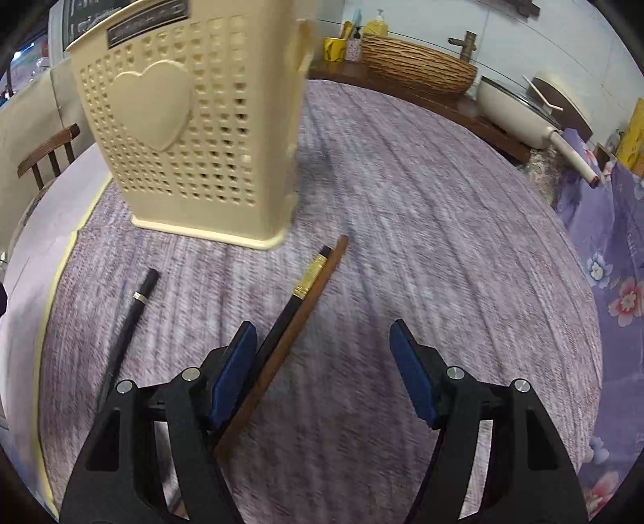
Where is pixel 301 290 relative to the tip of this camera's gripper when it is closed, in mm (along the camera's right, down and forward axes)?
(-13, -20, 8)

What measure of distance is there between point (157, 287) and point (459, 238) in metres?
0.229

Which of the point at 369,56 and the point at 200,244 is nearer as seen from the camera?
the point at 200,244

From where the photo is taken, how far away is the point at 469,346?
0.130m

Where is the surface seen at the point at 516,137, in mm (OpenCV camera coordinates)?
(521, -330, 451)

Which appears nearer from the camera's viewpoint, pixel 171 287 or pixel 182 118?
pixel 182 118

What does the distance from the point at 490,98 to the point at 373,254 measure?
650 millimetres

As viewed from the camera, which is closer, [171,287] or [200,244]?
[171,287]

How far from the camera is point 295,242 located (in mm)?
164

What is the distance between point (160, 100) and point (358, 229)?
0.150m

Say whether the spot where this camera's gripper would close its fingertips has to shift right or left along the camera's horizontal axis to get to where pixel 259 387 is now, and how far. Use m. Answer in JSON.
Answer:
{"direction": "left", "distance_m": 0.031}

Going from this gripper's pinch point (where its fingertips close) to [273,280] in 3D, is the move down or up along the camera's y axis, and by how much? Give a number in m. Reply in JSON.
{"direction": "up", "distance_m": 0.025}

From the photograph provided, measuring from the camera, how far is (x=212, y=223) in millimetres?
147

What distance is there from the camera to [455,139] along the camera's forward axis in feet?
1.091

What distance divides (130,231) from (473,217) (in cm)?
30.5

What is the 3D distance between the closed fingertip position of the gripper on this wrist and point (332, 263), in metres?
0.041

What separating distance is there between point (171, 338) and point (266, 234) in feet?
0.280

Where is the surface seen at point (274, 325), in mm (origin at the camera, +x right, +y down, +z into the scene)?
(-25, 34, 125)

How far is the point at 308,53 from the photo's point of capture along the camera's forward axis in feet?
0.326

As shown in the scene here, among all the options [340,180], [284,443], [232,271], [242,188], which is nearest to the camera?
[284,443]

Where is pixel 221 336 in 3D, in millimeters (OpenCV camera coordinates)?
(-54, 40, 120)

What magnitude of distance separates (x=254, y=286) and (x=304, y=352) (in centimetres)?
4.8

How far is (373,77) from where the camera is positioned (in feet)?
1.851

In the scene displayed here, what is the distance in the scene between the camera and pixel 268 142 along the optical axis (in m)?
0.099

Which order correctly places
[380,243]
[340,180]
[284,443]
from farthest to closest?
[340,180]
[380,243]
[284,443]

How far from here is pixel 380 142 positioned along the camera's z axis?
272mm

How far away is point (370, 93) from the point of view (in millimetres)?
422
